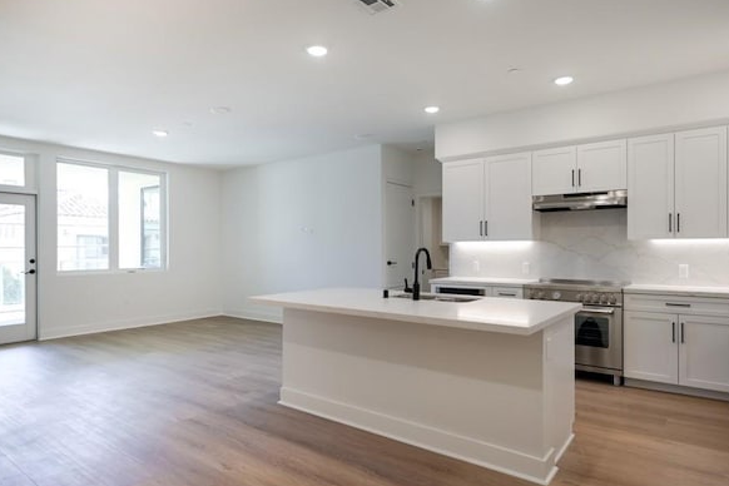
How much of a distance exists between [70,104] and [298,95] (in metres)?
2.38

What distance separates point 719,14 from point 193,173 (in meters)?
7.56

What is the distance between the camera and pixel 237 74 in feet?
12.4

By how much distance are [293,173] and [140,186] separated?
2.65 meters

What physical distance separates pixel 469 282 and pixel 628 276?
5.17ft

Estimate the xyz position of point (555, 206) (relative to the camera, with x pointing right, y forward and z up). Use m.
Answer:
(1.99, 4.57, 0.38)

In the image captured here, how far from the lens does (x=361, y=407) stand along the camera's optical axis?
3.12 m

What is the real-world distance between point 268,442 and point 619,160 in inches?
154

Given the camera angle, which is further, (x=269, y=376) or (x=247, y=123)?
(x=247, y=123)

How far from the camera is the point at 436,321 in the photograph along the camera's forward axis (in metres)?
2.41

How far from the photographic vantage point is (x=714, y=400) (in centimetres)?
361

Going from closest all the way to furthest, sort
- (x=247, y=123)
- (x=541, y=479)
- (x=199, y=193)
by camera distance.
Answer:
(x=541, y=479) → (x=247, y=123) → (x=199, y=193)

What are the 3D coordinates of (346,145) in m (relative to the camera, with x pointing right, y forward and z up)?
(-0.26, 6.38, 1.40)

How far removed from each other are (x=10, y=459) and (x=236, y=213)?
19.4ft

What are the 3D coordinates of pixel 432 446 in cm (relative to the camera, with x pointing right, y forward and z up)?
(43, 274, -128)

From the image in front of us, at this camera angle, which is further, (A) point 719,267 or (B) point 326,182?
(B) point 326,182

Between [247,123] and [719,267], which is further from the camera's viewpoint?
[247,123]

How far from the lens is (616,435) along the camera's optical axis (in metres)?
2.93

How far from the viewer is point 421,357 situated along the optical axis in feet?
9.29

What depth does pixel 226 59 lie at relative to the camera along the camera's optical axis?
11.4ft

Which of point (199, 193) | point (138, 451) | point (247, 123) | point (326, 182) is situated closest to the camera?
point (138, 451)

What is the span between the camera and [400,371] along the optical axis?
293 cm

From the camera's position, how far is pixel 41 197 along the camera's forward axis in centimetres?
626
